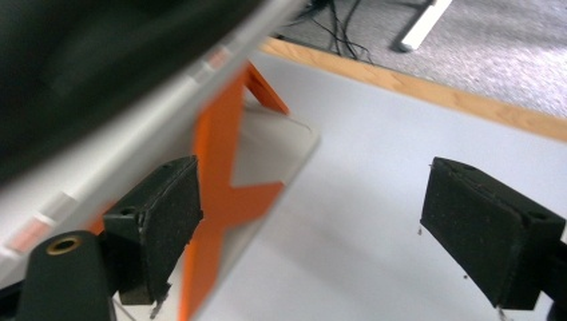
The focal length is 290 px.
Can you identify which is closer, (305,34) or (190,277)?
(190,277)

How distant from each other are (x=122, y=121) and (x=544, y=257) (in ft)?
0.513

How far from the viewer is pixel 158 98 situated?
13.9 cm

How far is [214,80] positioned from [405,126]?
236 millimetres

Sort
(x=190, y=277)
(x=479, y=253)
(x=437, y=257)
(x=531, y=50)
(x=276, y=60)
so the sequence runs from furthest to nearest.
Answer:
1. (x=531, y=50)
2. (x=276, y=60)
3. (x=437, y=257)
4. (x=190, y=277)
5. (x=479, y=253)

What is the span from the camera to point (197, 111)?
5.97 inches

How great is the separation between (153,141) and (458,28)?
158.9 cm

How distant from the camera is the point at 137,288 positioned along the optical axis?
6.9cm

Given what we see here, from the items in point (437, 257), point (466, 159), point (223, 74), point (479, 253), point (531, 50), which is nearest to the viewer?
point (479, 253)

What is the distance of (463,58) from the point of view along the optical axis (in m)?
1.219

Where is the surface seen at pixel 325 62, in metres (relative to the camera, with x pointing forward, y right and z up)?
(0.404, 0.060, 0.138)

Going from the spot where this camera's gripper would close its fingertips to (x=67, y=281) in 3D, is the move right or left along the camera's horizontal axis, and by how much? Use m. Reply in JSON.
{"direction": "left", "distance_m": 0.048}

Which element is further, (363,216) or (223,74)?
(363,216)

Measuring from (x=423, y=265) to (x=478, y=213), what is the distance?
0.621 feet

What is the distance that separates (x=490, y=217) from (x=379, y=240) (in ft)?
0.634

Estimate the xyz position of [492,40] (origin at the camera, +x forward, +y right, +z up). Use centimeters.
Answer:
(124.6, 91.1, 52.2)

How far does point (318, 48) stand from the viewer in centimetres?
140.4

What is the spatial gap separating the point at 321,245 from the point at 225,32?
18.9 centimetres

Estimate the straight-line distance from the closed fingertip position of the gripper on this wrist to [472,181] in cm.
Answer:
5.5

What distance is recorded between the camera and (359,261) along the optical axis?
247 millimetres

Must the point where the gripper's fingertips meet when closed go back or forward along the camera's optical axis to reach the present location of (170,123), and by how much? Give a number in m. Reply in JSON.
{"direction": "forward", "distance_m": 0.027}

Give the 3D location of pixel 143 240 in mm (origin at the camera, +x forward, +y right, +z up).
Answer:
(65, -31, -18)

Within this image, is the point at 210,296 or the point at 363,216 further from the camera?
the point at 363,216

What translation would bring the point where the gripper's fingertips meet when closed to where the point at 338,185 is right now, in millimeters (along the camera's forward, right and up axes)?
(176, 47, -15)

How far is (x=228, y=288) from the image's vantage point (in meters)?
0.248

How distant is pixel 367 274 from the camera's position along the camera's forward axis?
9.46 inches

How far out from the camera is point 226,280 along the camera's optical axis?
252 mm
